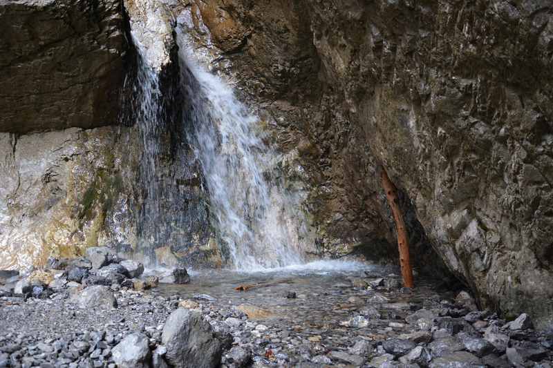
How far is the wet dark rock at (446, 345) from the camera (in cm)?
376.8
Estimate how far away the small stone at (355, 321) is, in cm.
454.7
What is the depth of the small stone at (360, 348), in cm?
380.7
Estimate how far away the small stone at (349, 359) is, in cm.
366.0
